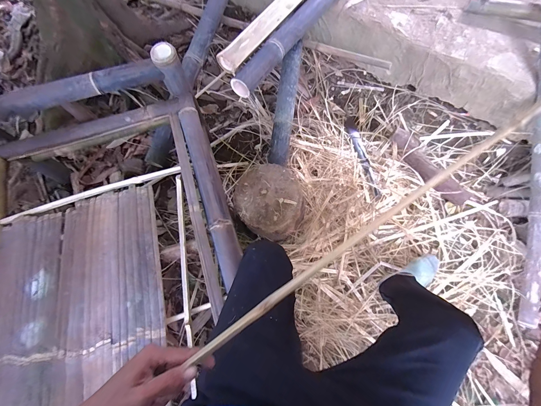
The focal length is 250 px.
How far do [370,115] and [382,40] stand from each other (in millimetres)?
315

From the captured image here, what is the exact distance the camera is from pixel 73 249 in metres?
0.701

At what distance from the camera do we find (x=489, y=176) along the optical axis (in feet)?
3.486

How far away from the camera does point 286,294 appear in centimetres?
34.5

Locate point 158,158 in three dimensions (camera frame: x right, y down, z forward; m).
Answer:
(-0.513, -0.204, 1.154)

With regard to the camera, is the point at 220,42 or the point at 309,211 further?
the point at 220,42

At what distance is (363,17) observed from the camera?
43.10 inches

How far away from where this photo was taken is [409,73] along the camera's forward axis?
113.4 centimetres

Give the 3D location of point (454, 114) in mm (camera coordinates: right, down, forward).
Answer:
(823, -394, 1123)

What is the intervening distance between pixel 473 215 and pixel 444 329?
0.768 m

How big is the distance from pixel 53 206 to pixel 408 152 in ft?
4.269

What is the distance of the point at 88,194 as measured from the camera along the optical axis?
0.768 meters

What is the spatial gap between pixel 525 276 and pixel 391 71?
0.975m

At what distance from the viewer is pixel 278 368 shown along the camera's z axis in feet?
1.646

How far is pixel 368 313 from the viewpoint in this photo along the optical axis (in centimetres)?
90.5

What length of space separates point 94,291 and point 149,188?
1.018ft

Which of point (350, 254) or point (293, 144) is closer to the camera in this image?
point (350, 254)

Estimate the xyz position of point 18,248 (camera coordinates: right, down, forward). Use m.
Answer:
(-0.704, 0.128, 0.700)

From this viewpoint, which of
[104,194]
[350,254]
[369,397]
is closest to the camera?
[369,397]

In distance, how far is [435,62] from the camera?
41.47 inches

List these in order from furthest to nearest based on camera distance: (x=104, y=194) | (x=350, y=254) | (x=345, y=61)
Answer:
1. (x=345, y=61)
2. (x=350, y=254)
3. (x=104, y=194)

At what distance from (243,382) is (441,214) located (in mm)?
975

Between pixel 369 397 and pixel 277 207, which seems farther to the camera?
pixel 277 207
